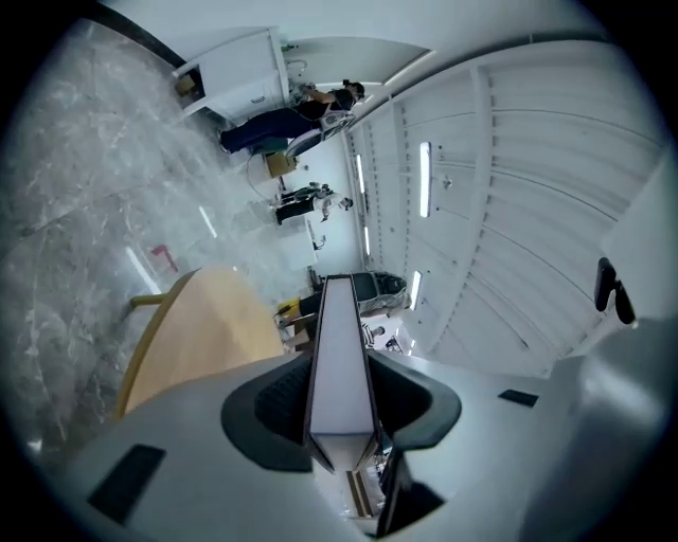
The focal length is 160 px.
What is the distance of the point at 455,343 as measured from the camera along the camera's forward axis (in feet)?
9.58

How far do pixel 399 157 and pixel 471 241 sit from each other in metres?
2.25

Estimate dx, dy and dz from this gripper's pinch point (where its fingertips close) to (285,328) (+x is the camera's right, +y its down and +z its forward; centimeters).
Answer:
(-68.8, 64.1, 181.2)

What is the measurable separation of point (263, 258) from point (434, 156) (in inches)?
122.51

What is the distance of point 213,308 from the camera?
11.54 inches

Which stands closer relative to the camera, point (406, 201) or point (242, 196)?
point (242, 196)

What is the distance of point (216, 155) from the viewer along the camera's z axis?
3.599 ft

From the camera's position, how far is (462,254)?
2.07 meters

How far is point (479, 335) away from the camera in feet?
7.19

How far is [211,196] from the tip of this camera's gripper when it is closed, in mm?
1513

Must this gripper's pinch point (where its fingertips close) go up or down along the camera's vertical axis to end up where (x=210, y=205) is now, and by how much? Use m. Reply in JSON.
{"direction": "up", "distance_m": 0.576}

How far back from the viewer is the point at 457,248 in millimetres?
2358

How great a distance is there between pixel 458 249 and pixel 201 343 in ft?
10.36

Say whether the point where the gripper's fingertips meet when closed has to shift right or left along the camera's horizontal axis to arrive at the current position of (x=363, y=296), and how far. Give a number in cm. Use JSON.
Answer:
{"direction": "right", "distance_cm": 23.8}

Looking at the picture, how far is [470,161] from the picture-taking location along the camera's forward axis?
4.948ft

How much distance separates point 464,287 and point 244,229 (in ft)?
11.17

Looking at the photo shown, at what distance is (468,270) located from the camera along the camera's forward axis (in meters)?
2.21

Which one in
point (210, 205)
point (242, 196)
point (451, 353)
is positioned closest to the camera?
point (210, 205)

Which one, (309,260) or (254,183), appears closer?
(254,183)

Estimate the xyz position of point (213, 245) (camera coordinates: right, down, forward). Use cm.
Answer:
(-88.6, -20.7, 95.2)

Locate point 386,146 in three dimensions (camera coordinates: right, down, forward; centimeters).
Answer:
(115.4, -314.2, 323.5)

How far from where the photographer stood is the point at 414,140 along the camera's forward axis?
232.2 centimetres

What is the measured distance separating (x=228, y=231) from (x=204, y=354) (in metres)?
1.31

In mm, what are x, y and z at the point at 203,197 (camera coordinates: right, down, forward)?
(-987, -563, 898)

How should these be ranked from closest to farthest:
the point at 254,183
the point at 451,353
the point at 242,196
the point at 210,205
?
the point at 210,205
the point at 242,196
the point at 254,183
the point at 451,353

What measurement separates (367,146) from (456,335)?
5.35 meters

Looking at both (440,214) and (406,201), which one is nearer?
(440,214)
